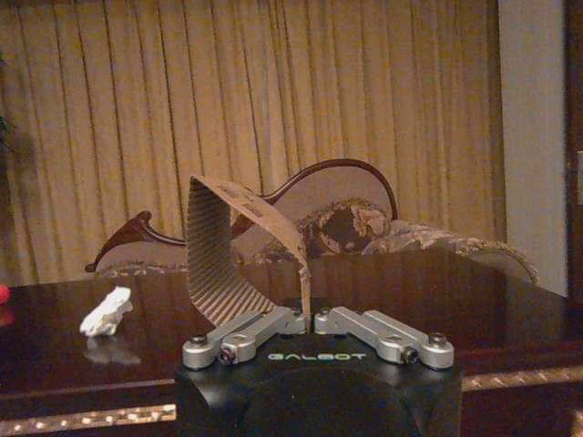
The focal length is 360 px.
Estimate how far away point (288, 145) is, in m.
2.420
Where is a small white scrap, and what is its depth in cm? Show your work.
Pixel: (107, 310)
Edges: (99, 304), (119, 324)
Span in the image = sqrt((119 - 99)^2 + (324 - 304)^2) = 28 px
Actual span ≈ 3.6 cm
Distance = focal length * actual span / span in the image = 360 * 3.6 / 28 = 46.3 cm
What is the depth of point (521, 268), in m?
1.107
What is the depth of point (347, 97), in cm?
243.2
